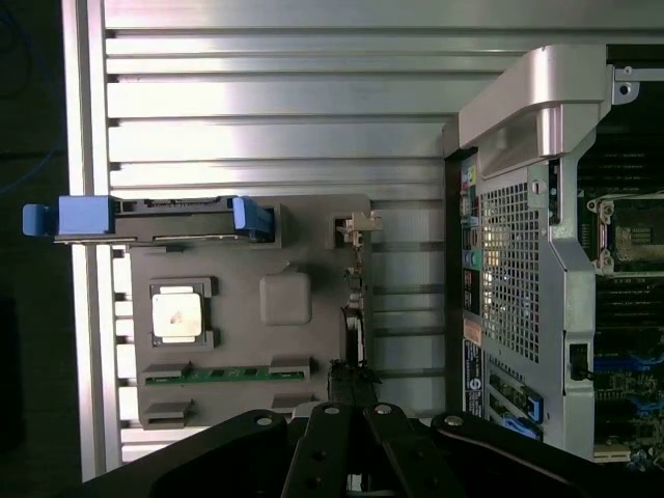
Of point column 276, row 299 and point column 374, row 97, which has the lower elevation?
Point column 374, row 97
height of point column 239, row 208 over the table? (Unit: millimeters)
165mm
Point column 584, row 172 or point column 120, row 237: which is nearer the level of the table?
Point column 584, row 172
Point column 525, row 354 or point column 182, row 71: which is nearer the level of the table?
Point column 182, row 71
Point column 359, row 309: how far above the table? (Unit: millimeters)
75mm
